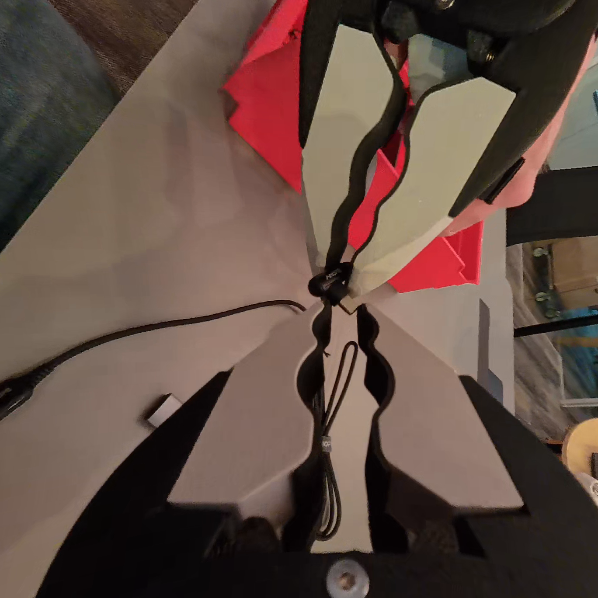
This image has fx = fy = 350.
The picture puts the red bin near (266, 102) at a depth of 11.8 in.
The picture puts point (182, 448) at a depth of 2.9 in.
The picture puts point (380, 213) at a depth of 5.4 in.
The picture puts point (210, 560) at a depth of 2.0 in.
